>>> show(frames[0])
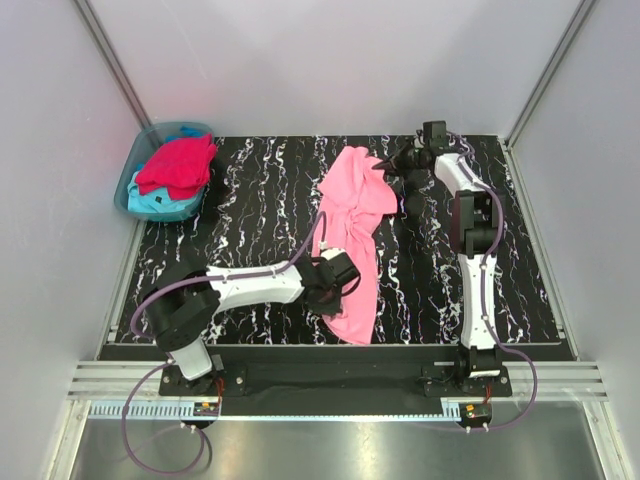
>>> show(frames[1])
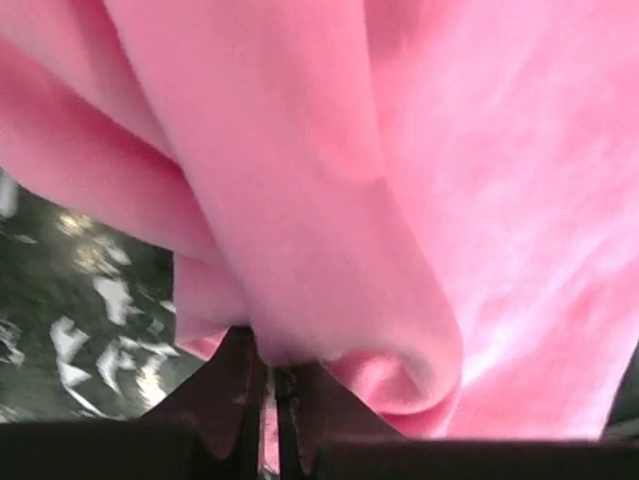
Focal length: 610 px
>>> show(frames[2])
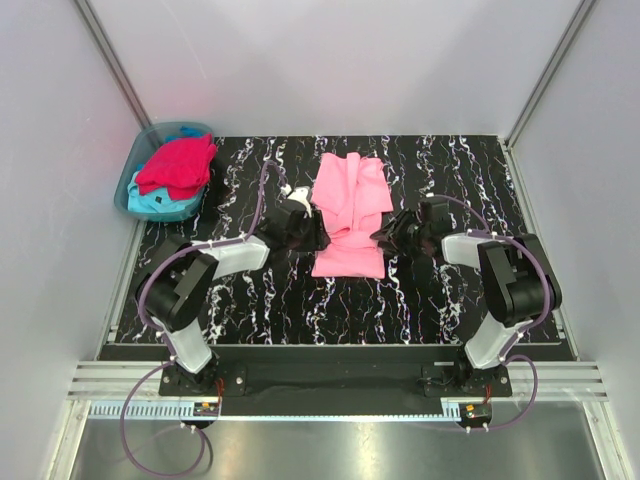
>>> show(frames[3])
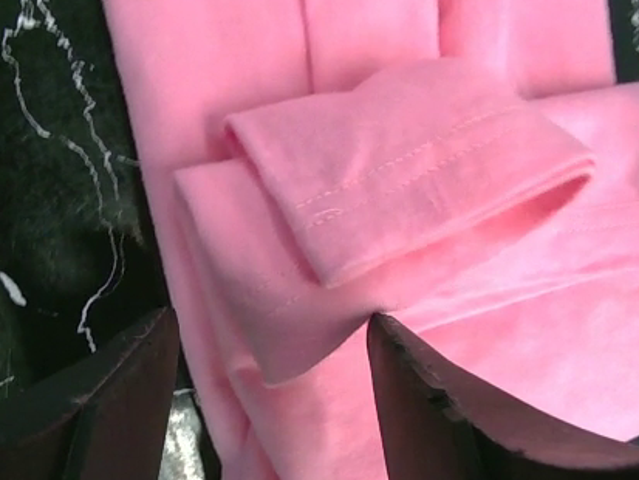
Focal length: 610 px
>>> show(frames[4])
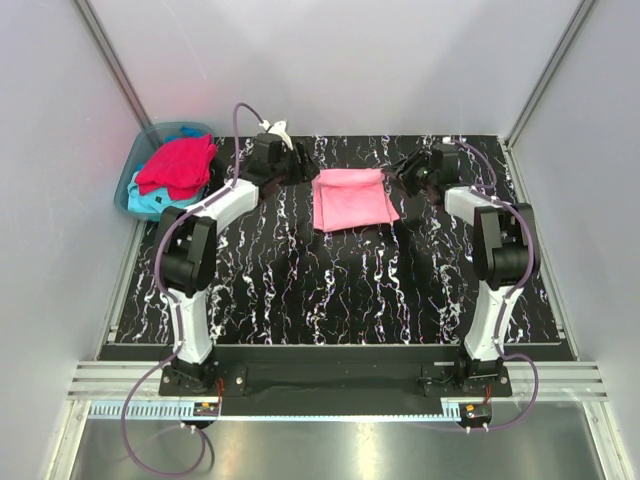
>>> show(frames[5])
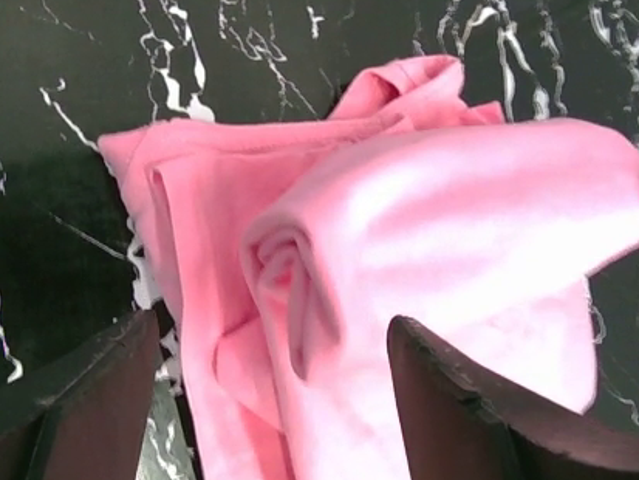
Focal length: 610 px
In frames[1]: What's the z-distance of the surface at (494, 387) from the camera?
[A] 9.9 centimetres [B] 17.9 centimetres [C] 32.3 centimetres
B
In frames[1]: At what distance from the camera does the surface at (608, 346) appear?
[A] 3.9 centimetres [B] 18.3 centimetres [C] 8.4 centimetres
B
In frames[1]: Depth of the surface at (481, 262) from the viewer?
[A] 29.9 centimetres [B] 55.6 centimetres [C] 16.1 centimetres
C
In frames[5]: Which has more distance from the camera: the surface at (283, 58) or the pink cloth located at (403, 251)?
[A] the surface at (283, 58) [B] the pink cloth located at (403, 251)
A
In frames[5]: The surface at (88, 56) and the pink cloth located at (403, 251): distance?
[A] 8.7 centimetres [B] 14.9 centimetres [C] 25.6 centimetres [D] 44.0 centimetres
B
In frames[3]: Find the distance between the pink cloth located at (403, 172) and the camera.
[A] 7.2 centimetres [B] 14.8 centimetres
B
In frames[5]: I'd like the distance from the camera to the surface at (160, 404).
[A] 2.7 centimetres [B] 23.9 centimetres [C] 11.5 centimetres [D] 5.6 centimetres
B
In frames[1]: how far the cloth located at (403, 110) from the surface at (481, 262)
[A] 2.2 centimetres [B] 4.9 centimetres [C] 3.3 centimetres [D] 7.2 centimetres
B
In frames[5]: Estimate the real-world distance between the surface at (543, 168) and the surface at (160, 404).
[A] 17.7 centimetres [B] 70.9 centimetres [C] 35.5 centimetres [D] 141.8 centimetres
A
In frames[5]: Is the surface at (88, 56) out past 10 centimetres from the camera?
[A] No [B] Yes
B
